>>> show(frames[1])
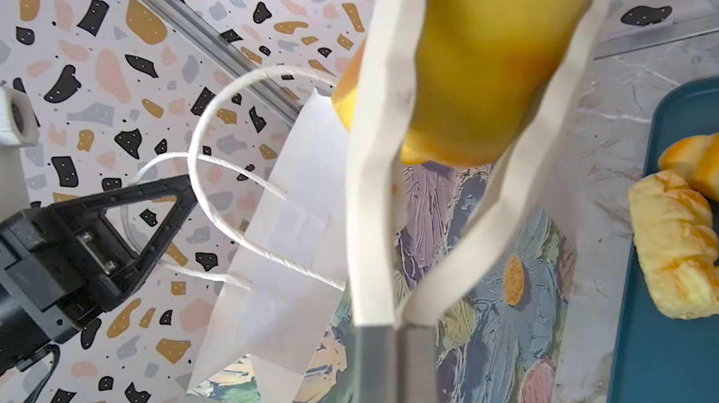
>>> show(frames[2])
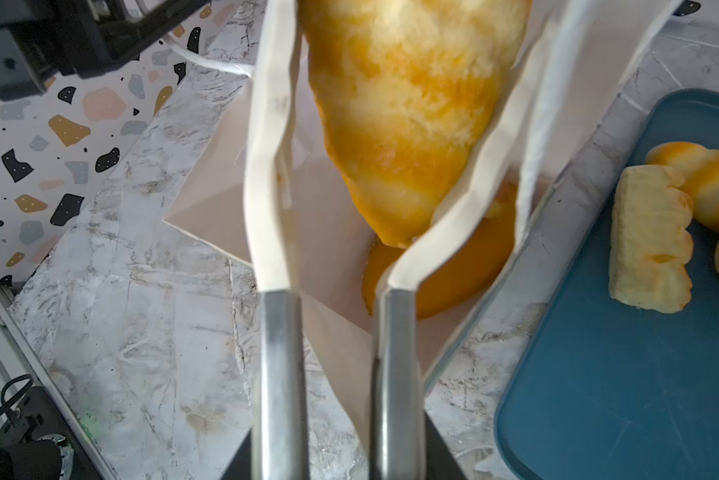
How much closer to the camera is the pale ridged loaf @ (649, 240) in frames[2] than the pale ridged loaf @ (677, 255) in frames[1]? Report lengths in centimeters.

5 centimetres.

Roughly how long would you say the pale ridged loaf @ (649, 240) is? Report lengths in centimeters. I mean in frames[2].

11 centimetres.

